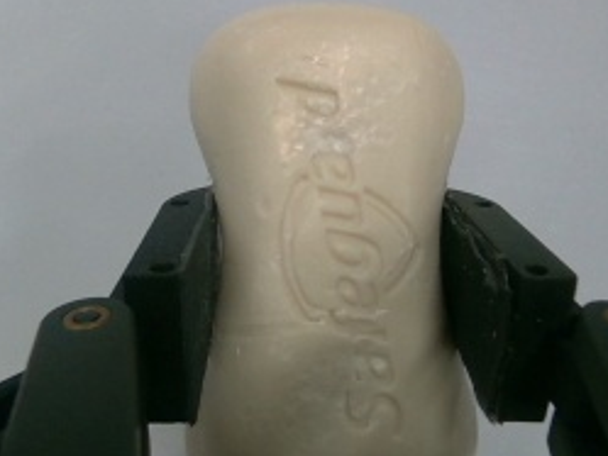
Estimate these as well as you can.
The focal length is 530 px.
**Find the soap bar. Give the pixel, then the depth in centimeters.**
column 330, row 254, 9.1 cm

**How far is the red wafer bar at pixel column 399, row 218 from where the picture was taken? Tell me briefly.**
I can't tell, because I don't see any red wafer bar.

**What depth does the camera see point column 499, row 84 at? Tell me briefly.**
Depth: 18.8 cm.

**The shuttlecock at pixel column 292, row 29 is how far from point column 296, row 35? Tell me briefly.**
I don't see a shuttlecock.

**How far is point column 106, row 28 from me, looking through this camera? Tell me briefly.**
I'd say 17.8 cm.

